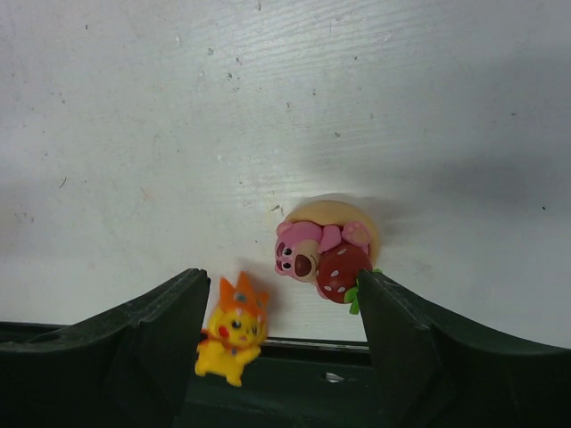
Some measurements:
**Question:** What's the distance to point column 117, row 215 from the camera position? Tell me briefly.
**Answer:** 273mm from the camera.

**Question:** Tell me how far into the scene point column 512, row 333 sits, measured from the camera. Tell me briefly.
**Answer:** Estimated at 213mm.

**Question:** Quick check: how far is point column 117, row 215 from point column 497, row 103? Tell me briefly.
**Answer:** Best guess: 262mm.

